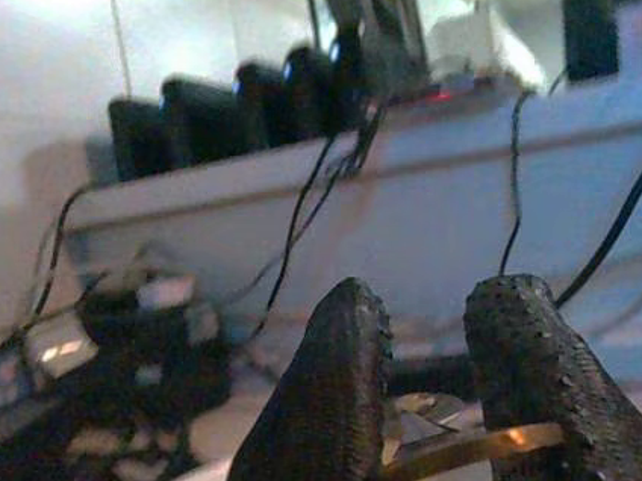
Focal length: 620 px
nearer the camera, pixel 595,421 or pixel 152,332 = pixel 595,421
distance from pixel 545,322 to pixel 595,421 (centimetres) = 1.8
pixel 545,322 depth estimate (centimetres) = 7.7
